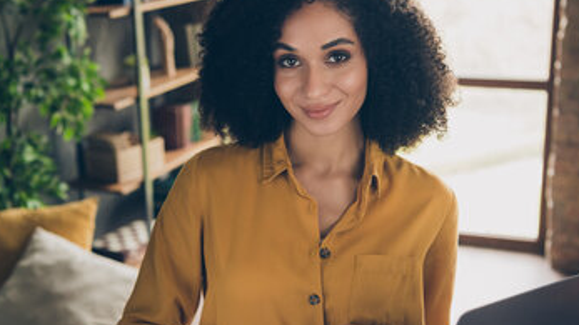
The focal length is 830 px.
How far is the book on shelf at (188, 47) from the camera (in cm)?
457.0
